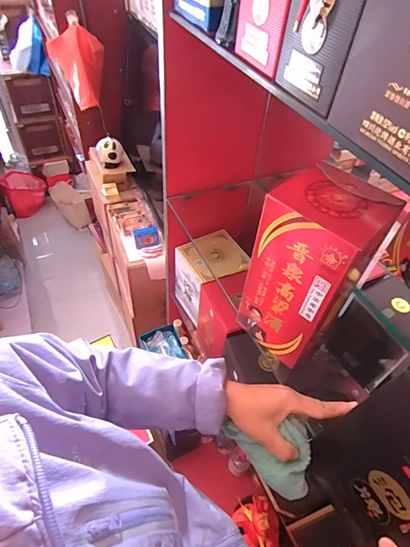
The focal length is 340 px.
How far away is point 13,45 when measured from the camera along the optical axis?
219.4 cm

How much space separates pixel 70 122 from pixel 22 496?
99.96 inches

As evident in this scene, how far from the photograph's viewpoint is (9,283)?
2.162 m

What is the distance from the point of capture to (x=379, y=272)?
87.3 centimetres

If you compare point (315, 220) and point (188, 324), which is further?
point (188, 324)

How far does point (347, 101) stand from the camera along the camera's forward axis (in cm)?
29.4

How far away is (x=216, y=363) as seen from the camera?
43.1 cm

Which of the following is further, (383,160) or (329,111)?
(329,111)

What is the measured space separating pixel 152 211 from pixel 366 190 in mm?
1157

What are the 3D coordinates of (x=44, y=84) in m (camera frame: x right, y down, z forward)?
(-1.098, -1.295, 2.354)

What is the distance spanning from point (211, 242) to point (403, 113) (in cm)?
73.1

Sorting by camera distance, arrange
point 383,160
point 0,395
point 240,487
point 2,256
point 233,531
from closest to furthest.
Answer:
point 0,395 → point 383,160 → point 233,531 → point 240,487 → point 2,256

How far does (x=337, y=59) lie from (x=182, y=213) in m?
0.643

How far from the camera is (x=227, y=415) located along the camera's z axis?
0.412m

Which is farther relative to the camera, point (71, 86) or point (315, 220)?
point (71, 86)

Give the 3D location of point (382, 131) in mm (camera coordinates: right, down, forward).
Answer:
(138, -110, 266)

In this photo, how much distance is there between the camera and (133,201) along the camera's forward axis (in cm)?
151.0

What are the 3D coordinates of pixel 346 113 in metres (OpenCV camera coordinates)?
(0.123, -0.138, 0.298)

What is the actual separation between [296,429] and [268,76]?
40.1 cm

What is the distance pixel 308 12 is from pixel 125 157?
1386 mm

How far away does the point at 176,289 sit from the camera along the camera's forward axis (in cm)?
107.0

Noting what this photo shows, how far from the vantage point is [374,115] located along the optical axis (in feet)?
0.883

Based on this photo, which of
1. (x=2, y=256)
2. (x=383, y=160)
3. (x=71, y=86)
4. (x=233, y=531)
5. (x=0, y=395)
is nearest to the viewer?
(x=0, y=395)
